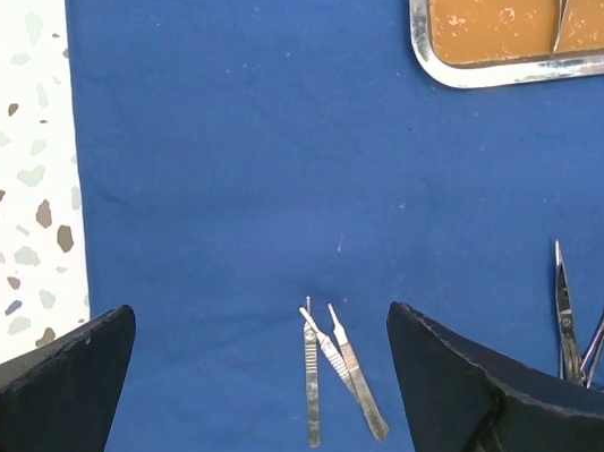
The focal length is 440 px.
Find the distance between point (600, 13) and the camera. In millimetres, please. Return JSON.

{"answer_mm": 308}

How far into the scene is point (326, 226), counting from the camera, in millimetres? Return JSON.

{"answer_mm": 321}

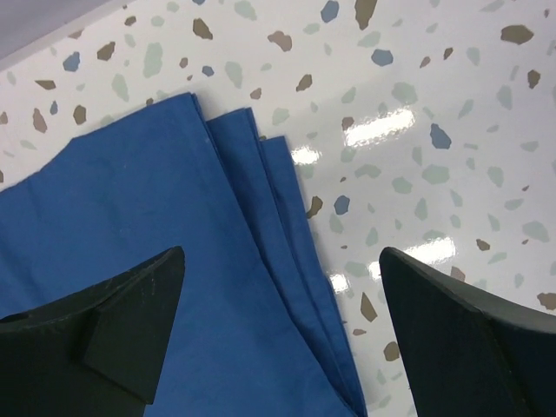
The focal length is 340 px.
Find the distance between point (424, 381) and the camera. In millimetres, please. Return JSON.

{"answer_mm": 104}

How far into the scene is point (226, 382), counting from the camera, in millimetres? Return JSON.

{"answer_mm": 287}

